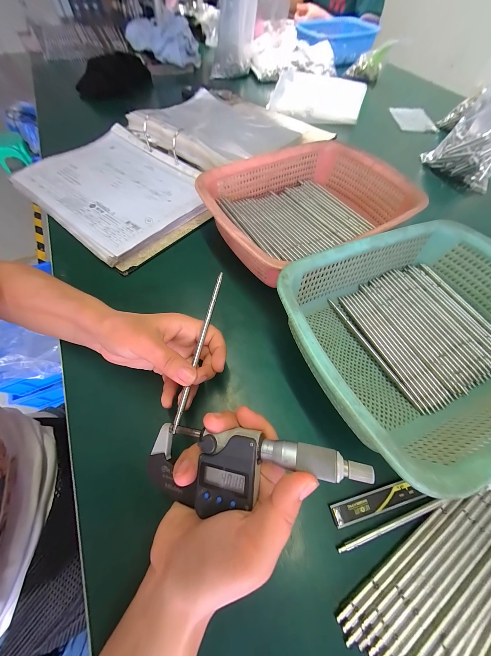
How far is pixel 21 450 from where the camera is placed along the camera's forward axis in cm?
24.6

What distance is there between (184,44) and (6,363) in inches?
41.01

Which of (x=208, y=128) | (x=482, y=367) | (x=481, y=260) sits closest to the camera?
(x=482, y=367)

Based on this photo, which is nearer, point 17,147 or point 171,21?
point 171,21

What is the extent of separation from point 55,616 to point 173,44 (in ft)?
3.75

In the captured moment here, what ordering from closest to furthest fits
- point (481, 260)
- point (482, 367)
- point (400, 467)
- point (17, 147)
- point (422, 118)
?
point (400, 467)
point (482, 367)
point (481, 260)
point (422, 118)
point (17, 147)

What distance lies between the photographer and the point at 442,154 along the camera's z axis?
45.2 cm

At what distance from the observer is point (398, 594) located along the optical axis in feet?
0.54

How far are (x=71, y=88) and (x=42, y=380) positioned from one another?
2.690ft

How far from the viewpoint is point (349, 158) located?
0.37 metres

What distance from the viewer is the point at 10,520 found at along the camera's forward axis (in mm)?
213

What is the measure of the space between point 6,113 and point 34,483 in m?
1.88

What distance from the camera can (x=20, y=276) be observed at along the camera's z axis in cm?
23.6

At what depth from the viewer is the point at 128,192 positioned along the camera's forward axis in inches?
14.66

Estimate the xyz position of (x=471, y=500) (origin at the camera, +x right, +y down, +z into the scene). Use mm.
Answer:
(204, 155, 195)

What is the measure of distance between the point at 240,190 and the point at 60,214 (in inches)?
11.24

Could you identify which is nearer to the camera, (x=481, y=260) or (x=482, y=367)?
(x=482, y=367)

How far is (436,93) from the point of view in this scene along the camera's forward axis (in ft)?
1.87

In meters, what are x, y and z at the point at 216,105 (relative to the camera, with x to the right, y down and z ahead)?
(-0.069, -0.525, 0.513)

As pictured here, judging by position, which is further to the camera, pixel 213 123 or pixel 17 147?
pixel 17 147

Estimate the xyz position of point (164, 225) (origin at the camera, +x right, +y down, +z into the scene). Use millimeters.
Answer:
(-129, -162, 343)

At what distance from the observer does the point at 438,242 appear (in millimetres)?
292

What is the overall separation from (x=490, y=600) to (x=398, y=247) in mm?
335
